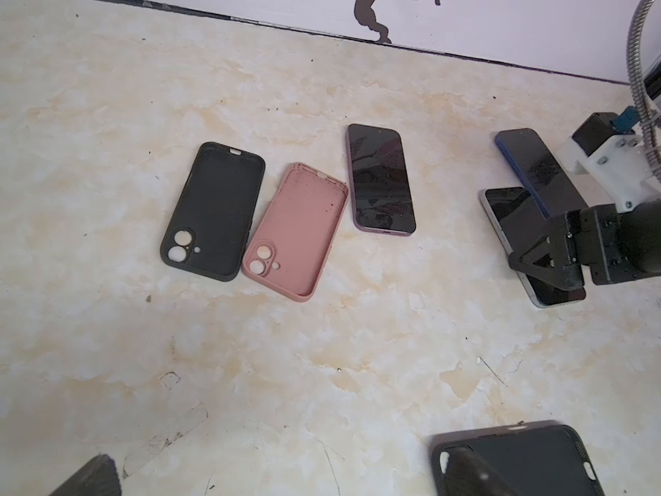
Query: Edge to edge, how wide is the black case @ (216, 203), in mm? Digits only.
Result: 76
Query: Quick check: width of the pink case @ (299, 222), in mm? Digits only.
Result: 76
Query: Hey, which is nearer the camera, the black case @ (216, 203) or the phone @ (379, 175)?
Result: black case
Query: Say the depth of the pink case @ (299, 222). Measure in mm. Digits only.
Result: 367
